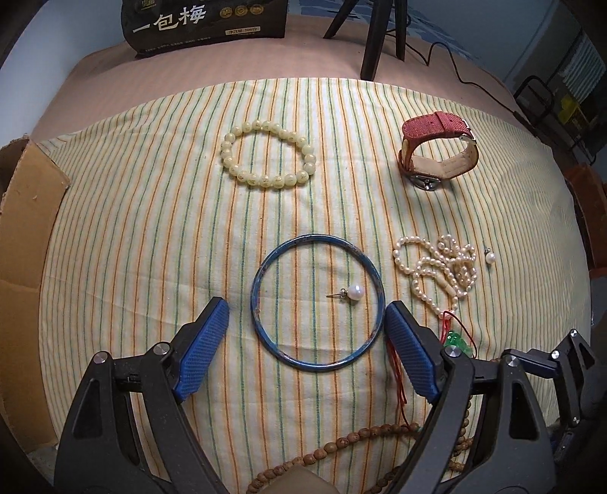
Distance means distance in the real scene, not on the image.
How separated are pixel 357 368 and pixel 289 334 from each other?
0.129 feet

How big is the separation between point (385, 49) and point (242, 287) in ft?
1.19

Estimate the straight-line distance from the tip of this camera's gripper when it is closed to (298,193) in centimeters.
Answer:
6.2

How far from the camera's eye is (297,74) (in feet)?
0.61

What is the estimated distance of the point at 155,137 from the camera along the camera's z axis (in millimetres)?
142

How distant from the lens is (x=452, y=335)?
0.11 meters

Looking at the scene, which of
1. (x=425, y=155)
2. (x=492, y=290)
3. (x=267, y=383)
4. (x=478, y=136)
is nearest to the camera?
(x=267, y=383)

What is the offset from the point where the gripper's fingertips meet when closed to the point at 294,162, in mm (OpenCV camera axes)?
(-6, -83, 13)

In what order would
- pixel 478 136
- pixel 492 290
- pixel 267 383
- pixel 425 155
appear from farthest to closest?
pixel 478 136, pixel 425 155, pixel 492 290, pixel 267 383

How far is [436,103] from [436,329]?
0.746ft

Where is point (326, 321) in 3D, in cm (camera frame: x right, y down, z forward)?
(1.1, 4.1, 11.2)

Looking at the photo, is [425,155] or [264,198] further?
[425,155]

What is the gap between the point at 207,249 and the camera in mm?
118

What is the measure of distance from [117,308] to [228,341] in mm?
73

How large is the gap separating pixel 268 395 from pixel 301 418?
0.02 m

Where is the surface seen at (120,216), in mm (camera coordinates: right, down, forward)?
(-121, -15, 118)

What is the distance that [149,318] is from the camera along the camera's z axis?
101mm

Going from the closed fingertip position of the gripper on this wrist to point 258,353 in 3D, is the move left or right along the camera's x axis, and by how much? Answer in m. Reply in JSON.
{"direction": "left", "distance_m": 0.022}

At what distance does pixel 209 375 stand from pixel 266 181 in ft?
0.37

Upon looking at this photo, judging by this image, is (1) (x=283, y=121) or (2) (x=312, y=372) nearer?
(2) (x=312, y=372)

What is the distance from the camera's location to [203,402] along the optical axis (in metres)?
0.09

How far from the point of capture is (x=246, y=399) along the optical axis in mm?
93

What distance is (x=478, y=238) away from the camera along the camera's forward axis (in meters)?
0.14

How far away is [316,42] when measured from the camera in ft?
0.75

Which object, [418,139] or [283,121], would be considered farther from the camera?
[283,121]

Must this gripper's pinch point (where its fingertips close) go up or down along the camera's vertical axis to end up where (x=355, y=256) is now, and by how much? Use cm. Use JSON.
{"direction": "up", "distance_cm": 2.6}

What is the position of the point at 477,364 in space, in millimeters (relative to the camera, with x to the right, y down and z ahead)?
(66, 48, 61)
